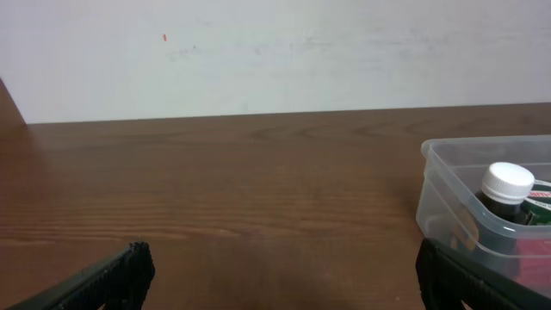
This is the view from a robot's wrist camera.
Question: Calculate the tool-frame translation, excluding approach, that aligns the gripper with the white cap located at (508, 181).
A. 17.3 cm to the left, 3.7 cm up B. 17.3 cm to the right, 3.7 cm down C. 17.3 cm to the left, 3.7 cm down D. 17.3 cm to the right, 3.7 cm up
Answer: B

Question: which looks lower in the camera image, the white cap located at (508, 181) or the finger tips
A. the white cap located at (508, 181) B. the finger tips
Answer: B

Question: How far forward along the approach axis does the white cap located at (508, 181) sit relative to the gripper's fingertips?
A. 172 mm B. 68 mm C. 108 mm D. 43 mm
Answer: C

